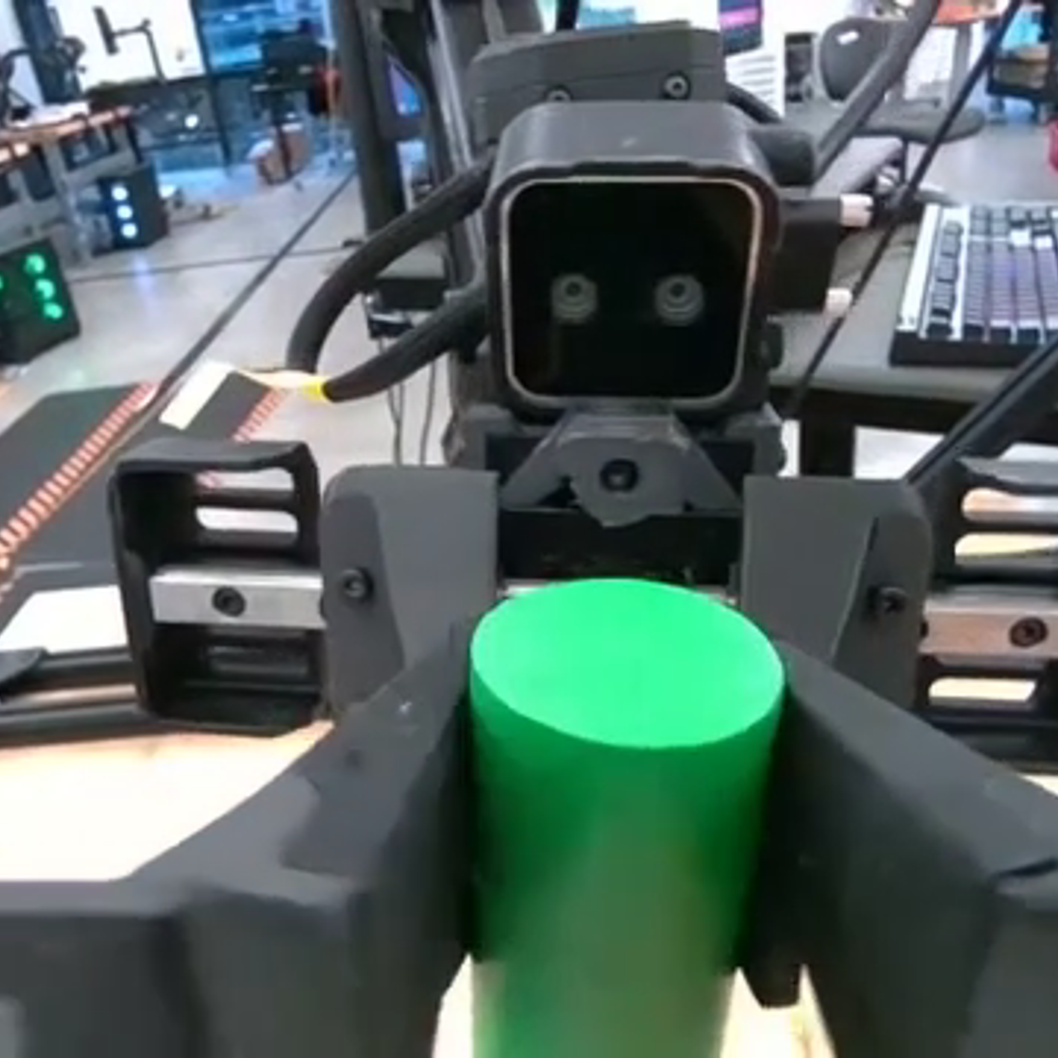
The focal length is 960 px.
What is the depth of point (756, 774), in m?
0.087
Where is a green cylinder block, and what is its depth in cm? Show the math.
Location: (621, 671)
Endpoints: (477, 818), (759, 818)
Apparent span = 759 - 477 = 282 px
True span ≈ 2.6 cm
Distance from the camera = focal length · true span / apparent span = 960 · 2.6 / 282 = 8.9 cm
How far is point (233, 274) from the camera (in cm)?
492.2
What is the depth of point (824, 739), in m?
0.083
